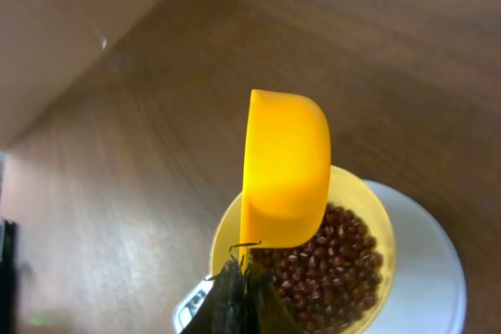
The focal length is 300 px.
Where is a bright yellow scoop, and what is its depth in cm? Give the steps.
Position in the image: (288, 139)
Edge pixels: (281, 247), (292, 94)
Span in the image = √((292 − 281)² + (247 − 94)²) = 153 px
Physical span ≈ 6.3 cm
Depth = focal length × physical span / span in the image = 300 × 6.3 / 153 = 12.4 cm
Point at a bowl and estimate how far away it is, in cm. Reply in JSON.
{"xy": [352, 195], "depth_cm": 20.4}
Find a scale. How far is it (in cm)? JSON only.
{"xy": [423, 310], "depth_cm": 17.6}
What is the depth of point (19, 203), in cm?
60.0
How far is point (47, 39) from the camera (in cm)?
72.8
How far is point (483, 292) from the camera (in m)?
0.198
